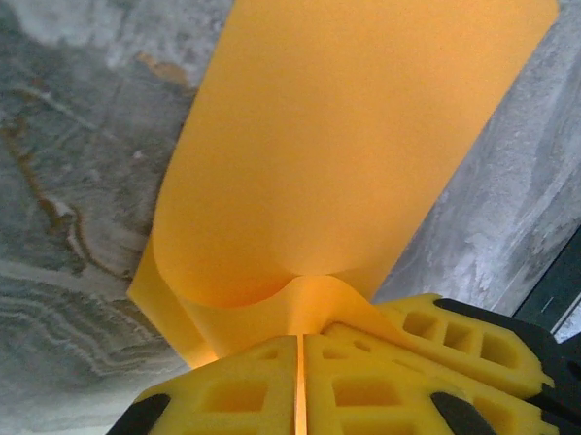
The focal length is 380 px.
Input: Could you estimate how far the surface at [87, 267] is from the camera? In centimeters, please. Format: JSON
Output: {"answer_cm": 6.3}
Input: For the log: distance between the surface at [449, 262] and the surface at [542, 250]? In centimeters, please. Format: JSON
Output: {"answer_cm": 23.5}
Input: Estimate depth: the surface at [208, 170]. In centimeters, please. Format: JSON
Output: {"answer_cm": 6.7}
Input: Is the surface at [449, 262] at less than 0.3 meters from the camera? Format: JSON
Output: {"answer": true}
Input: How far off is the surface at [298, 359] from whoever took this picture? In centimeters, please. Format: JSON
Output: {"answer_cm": 8.0}
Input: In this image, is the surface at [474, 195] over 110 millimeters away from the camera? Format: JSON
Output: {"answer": true}
